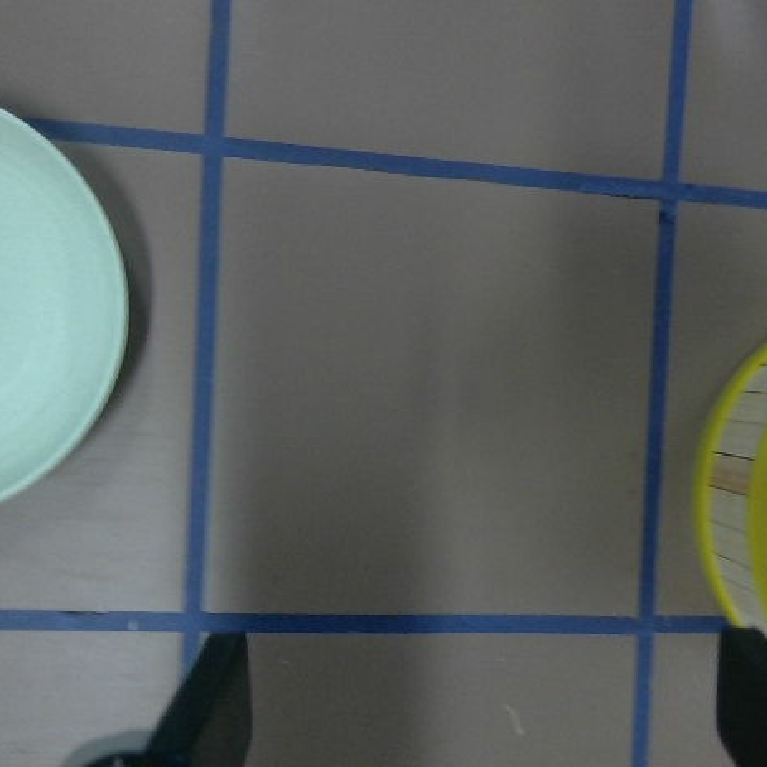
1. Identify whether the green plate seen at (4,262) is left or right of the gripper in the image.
Left.
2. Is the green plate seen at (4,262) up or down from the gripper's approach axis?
Up.
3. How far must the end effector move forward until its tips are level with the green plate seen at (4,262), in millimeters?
Approximately 223 mm.
